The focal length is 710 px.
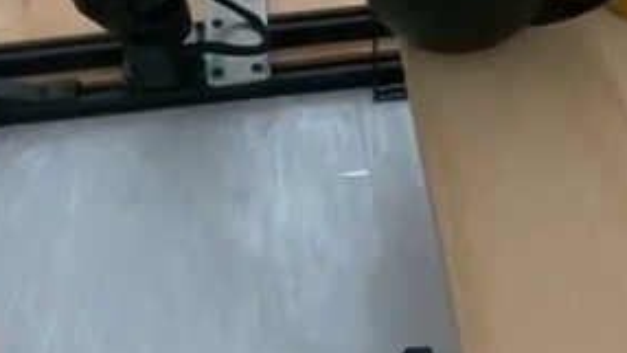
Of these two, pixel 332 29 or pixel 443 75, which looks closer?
pixel 443 75

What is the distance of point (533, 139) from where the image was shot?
34.7cm

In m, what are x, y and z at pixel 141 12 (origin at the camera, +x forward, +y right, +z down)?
(0.500, -0.115, -0.109)

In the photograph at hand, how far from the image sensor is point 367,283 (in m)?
0.47

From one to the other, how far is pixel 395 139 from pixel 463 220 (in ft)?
0.74

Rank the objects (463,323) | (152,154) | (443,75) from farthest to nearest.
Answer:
(152,154)
(443,75)
(463,323)

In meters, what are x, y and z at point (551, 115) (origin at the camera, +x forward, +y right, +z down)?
(0.355, 0.120, -0.030)

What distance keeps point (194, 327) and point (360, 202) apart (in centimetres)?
14.6

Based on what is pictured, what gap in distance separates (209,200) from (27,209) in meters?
0.13

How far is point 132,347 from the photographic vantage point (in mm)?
456

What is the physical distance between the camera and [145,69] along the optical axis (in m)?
0.55

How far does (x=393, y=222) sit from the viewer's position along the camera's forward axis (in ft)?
1.64

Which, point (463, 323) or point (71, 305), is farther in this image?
point (71, 305)

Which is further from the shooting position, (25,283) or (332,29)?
(332,29)

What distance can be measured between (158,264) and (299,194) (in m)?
0.11

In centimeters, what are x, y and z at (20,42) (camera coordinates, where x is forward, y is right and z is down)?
(60.3, -23.6, -10.6)

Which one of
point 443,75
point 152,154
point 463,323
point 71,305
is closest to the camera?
point 463,323

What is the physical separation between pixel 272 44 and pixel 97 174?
17.1 cm

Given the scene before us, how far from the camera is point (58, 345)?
46.0 centimetres

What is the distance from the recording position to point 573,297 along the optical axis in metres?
0.29

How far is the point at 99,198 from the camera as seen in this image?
0.53 m

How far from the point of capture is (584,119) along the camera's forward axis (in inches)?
13.85

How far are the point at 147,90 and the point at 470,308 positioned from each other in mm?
353
